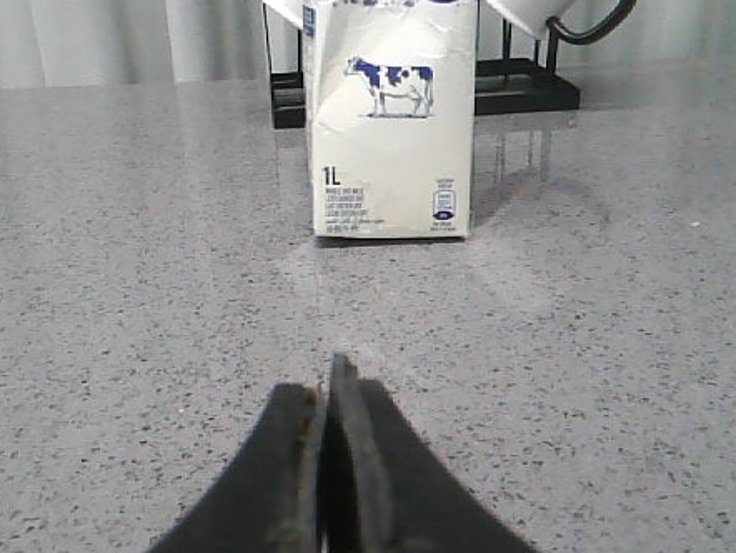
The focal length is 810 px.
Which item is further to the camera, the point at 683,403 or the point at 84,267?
the point at 84,267

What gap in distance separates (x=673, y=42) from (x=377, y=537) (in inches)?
31.65

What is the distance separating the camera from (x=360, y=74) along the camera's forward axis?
353 millimetres

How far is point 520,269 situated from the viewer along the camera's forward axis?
1.195 feet

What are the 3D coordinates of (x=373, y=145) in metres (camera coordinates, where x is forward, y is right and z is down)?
(0.365, 0.003, -0.059)

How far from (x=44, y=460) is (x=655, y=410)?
19.2cm

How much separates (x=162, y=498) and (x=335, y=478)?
14.0 centimetres

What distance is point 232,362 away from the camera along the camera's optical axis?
0.982 feet

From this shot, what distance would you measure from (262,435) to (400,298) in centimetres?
24.1

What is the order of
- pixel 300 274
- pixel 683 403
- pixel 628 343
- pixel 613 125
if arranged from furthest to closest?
1. pixel 613 125
2. pixel 300 274
3. pixel 628 343
4. pixel 683 403

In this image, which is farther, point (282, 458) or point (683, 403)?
point (683, 403)

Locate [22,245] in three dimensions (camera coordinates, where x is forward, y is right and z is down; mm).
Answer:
(407, -176, -16)

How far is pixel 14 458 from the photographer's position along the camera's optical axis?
0.820ft

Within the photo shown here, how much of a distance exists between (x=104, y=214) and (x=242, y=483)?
0.384 meters

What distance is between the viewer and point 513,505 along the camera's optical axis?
22.8 cm

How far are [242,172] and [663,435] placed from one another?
1.044 feet

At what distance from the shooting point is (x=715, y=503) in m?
0.228

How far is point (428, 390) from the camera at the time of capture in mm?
280

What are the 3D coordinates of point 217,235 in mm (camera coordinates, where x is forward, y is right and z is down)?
(410, -77, -21)

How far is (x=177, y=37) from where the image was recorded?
741 mm

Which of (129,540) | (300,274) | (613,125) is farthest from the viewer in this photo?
(613,125)

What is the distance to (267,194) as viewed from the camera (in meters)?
0.465
